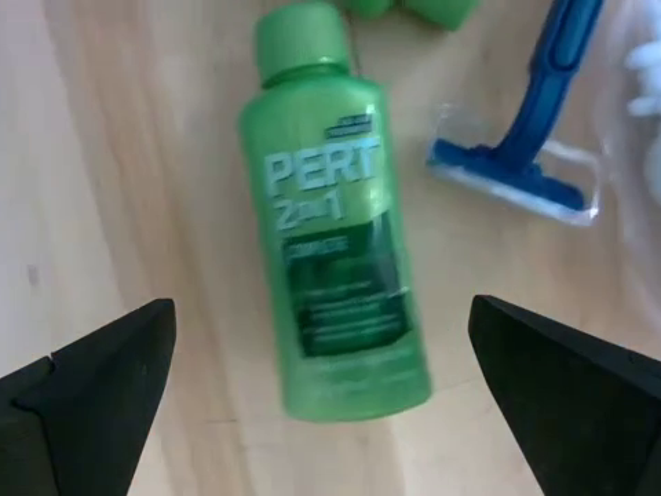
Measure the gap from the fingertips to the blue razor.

2 inches.

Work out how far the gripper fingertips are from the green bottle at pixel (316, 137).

2 inches.

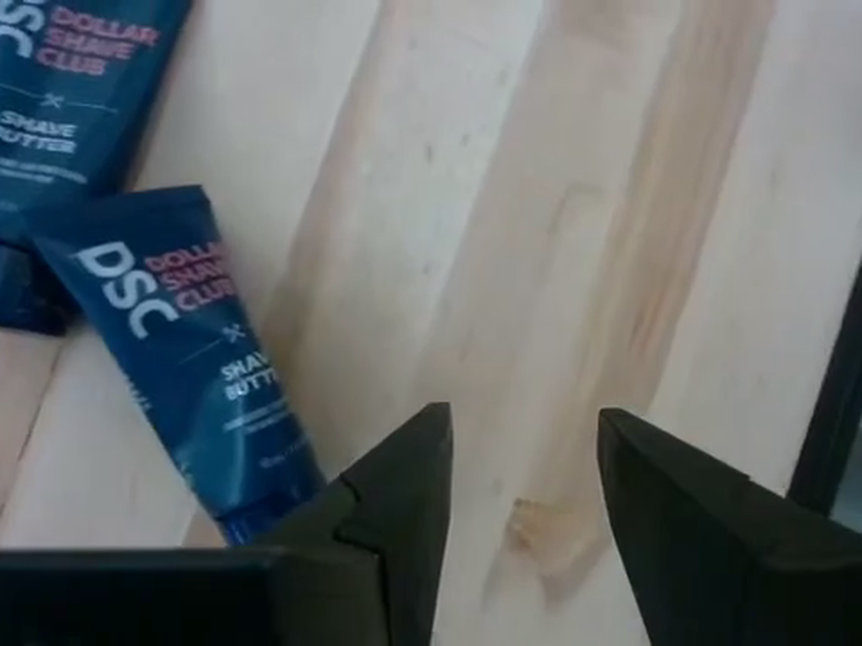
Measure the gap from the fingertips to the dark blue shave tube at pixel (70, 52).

6 inches.

